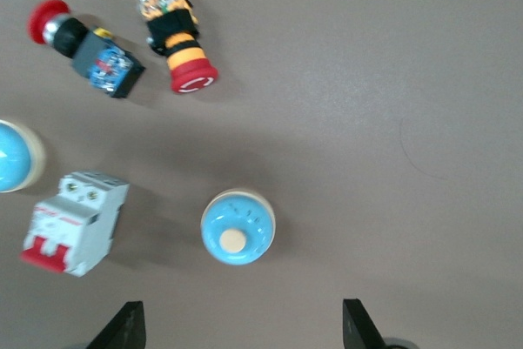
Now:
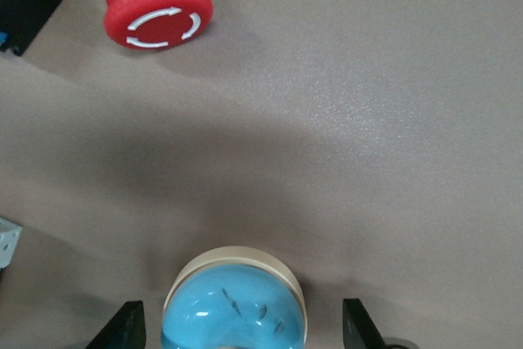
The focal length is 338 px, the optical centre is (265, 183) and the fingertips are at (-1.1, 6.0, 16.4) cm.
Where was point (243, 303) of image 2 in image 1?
[239, 209]
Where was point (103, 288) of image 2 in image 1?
[172, 215]
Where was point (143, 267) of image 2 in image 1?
[191, 203]
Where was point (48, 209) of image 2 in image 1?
[141, 174]
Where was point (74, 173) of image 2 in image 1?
[154, 155]
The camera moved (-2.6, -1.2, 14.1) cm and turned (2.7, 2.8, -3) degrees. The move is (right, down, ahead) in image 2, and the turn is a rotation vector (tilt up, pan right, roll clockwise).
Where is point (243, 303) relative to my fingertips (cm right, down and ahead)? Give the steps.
In image 1: (239, 209)
Lens distortion: small
Corrected for the turn = (239, 209) rotated by (-2.7, -2.8, 3) degrees = (220, 223)
Shift in y = 223 - 303 = -80 px
Pixels from centre = 223 - 183 = 40 px
Depth = (focal length · move down - pixels from centre · move ahead) / shift = (338 · (-1.2) - 40 · 14.1) / (-80) = (-405.6 - 564) / (-80) = -969.6 / (-80) = 12.1 cm
Right of the camera = (x - centre x) · depth / focal length = (243 - 265) · 12.1 / 338 = -0.8 cm
Down from the camera = (y - centre y) · depth / focal length = (303 - 183) · 12.1 / 338 = 4.3 cm
Offset = (right, down, depth) - fingertips = (-0.8, 4.3, 12.1) - (-1.1, 6.0, 16.4) = (0.3, -1.7, -4.3) cm
Is that point where the fingertips would close? no
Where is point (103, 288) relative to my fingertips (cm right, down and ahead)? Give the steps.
In image 1: (172, 215)
Lens distortion: small
Corrected for the turn = (172, 215) rotated by (-2.7, -2.8, 3) degrees = (151, 226)
Shift in y = 226 - 288 = -62 px
Pixels from centre = 226 - 183 = 43 px
Depth = (focal length · move down - pixels from centre · move ahead) / shift = (338 · (-1.2) - 43 · 14.1) / (-62) = (-405.6 - 606.3) / (-62) = -1011.9 / (-62) = 16.3 cm
Right of the camera = (x - centre x) · depth / focal length = (103 - 265) · 16.3 / 338 = -7.8 cm
Down from the camera = (y - centre y) · depth / focal length = (288 - 183) · 16.3 / 338 = 5.1 cm
Offset = (right, down, depth) - fingertips = (-7.8, 5.1, 16.3) - (-1.1, 6.0, 16.4) = (-6.7, -0.9, -0.1) cm
Is that point where the fingertips would close? no
